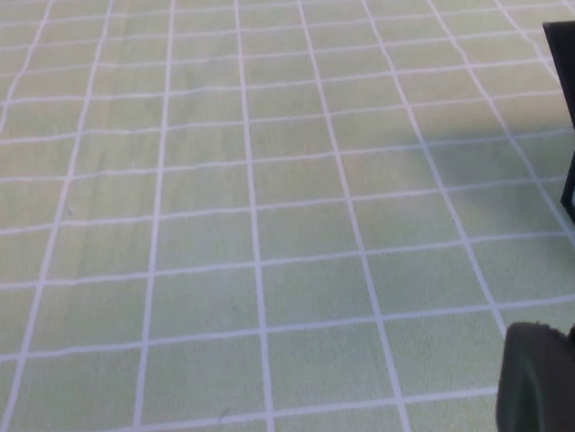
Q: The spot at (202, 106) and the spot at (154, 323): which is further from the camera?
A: the spot at (202, 106)
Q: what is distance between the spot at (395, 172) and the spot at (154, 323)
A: approximately 15.2cm
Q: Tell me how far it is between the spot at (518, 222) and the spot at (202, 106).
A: approximately 20.5cm
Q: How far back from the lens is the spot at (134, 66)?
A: approximately 46.6cm
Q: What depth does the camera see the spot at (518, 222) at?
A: approximately 32.4cm
